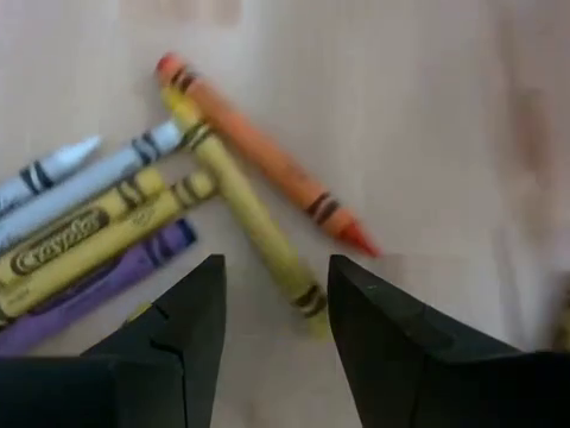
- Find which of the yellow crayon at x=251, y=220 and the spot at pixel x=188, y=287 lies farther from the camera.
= yellow crayon at x=251, y=220
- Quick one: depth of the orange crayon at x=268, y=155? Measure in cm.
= 11.9
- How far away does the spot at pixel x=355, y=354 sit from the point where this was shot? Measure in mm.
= 88
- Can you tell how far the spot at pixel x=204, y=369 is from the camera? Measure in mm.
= 73
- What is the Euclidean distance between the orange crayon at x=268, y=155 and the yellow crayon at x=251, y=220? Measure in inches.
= 0.8
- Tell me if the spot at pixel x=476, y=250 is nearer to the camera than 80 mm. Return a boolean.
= False
